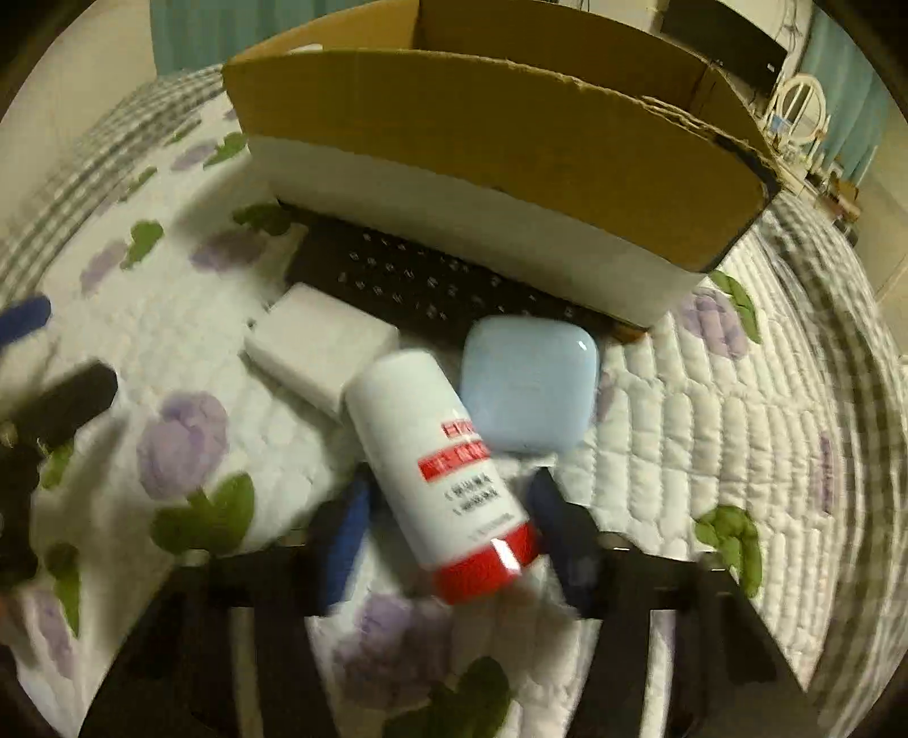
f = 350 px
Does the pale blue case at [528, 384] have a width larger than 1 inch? Yes.
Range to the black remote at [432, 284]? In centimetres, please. It's roughly 14.0 centimetres from the lens.
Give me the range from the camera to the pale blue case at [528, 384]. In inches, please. The depth is 4.6 inches.
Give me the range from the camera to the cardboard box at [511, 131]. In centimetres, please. I'd say 8.1 centimetres.
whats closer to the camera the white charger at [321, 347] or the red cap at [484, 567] The red cap is in front.
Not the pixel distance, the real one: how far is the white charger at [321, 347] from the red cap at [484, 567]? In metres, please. About 0.092 metres.
